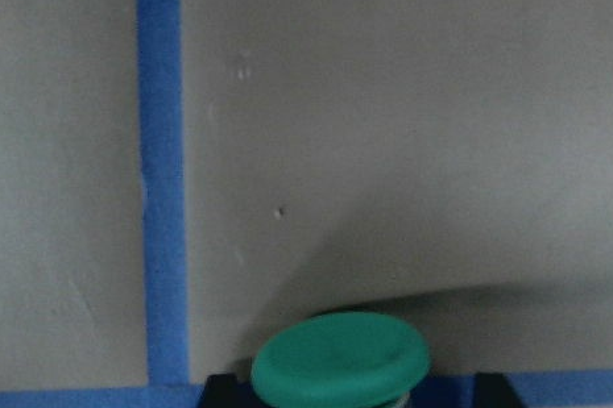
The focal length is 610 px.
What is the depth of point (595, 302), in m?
0.16
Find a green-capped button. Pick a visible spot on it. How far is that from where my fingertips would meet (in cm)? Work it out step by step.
Where the fingertips would meet: pixel (361, 398), depth ≈ 16.0 cm
Green-capped button: pixel (335, 365), depth ≈ 13.0 cm
Ahead = object depth − fingertip depth = 13.0 − 16.0 = -3.0 cm
Right of the fingertips ≈ -0.8 cm
Down from the fingertips ≈ -1.8 cm
Total distance = √(ahead² + right² + down²) = √((-3.0)² + (-0.8)² + (-1.8)²) = 3.6 cm
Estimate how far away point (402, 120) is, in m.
0.15
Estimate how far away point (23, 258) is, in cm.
14.5
